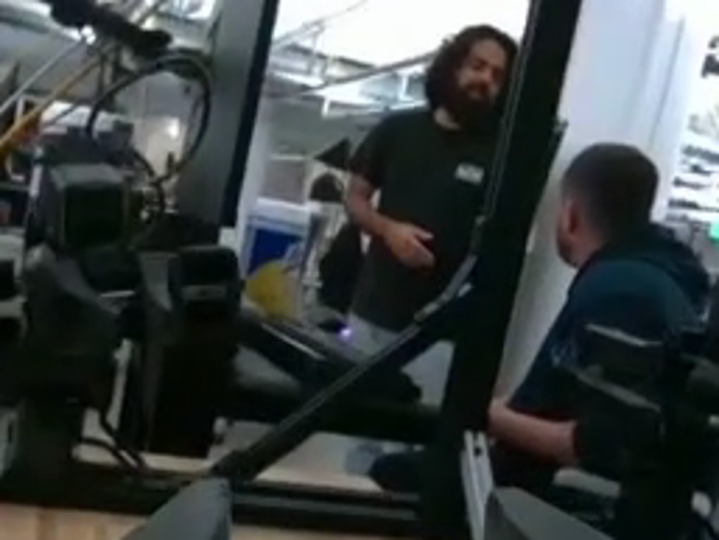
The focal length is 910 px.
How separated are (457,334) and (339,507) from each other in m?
0.174

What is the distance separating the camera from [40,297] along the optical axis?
0.556 meters

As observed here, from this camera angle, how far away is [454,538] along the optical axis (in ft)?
2.477

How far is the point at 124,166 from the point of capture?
603 millimetres

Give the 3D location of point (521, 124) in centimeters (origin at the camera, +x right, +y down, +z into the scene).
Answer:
(12.1, -10.9, 71.6)

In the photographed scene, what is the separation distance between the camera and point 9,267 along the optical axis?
0.551 meters

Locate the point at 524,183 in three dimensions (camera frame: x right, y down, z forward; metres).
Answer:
(0.125, -0.065, 0.723)

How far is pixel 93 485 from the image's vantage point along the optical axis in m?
0.667

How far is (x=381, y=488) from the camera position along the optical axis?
796 mm

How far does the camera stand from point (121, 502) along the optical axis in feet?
2.211

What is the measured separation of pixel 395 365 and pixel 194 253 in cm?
21.3

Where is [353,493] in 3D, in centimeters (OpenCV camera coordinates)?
(-0.6, 19.1, 76.0)

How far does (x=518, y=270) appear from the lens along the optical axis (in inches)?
28.98

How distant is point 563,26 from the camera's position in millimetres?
716
